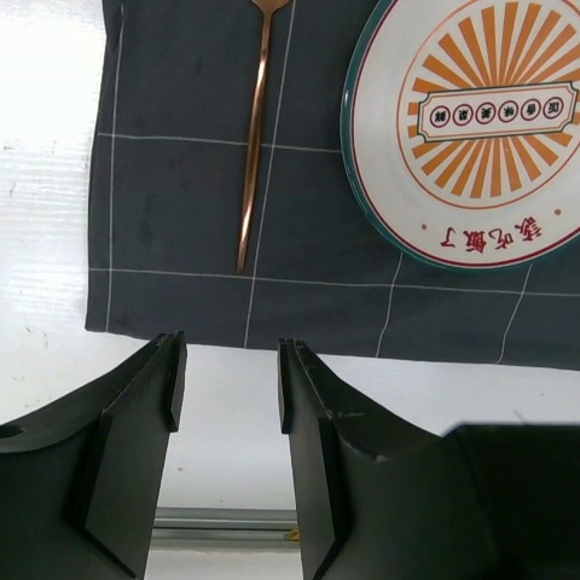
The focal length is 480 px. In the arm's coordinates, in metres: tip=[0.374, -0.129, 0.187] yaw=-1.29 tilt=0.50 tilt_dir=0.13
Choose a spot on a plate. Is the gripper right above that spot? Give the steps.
Plate: pixel (487, 109)
Spot straight below the gripper: (218, 220)
Gap right in the image ≈ 0.164 m
Gap up in the image ≈ 0.069 m
Image right, in the arm's axes = (cos(yaw), sin(yaw)) = (cos(-1.29), sin(-1.29)) = (0.277, -0.961)
Image up, in the arm's axes = (-sin(yaw), cos(yaw)) = (0.961, 0.277)
Move = gap right * image right + gap up * image up = 0.164 * (0.277, -0.961) + 0.069 * (0.961, 0.277) = (0.112, -0.138) m
Target = tip + move = (0.374, -0.129) + (0.112, -0.138) = (0.486, -0.267) m
Length of the move = sqrt(0.112^2 + (-0.138)^2) = 0.178 m
Lined up (within 0.02 m)? 0.178 >= 0.02, so no
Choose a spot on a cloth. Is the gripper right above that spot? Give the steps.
Cloth: pixel (324, 283)
Spot straight below the gripper: (218, 220)
Gap right in the image ≈ 0.072 m
Gap up in the image ≈ -0.045 m
Image right, in the arm's axes = (cos(yaw), sin(yaw)) = (cos(-1.29), sin(-1.29)) = (0.277, -0.961)
Image up, in the arm's axes = (-sin(yaw), cos(yaw)) = (0.961, 0.277)
Move = gap right * image right + gap up * image up = 0.072 * (0.277, -0.961) + (-0.045) * (0.961, 0.277) = (-0.023, -0.082) m
Target = tip + move = (0.374, -0.129) + (-0.023, -0.082) = (0.351, -0.211) m
Length of the move = sqrt((-0.023)^2 + (-0.082)^2) = 0.085 m
Lined up (within 0.02 m)? 0.085 >= 0.02, so no
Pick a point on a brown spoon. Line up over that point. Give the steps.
Brown spoon: pixel (256, 115)
Spot straight below the gripper: (218, 220)
Gap right in the image ≈ 0.024 m
Gap up in the image ≈ 0.064 m
Image right, in the arm's axes = (cos(yaw), sin(yaw)) = (cos(-1.29), sin(-1.29)) = (0.277, -0.961)
Image up, in the arm's axes = (-sin(yaw), cos(yaw)) = (0.961, 0.277)
Move = gap right * image right + gap up * image up = 0.024 * (0.277, -0.961) + 0.064 * (0.961, 0.277) = (0.068, -0.005) m
Target = tip + move = (0.374, -0.129) + (0.068, -0.005) = (0.442, -0.134) m
Length of the move = sqrt(0.068^2 + (-0.005)^2) = 0.068 m
Lined up before the move (within 0.02 m)? 0.068 >= 0.02, so no
